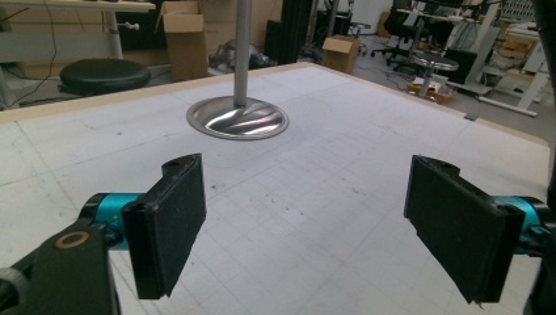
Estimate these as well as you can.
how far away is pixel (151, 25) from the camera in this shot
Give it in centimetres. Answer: Estimated at 221.3 centimetres.
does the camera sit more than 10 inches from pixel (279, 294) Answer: no
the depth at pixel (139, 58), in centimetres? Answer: Around 227.0 centimetres.
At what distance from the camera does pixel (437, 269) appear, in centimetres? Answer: It's 22.6 centimetres away.
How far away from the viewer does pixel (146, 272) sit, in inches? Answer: The depth is 2.7 inches.
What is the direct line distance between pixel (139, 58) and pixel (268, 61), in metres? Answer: Around 1.070 metres, point to point.
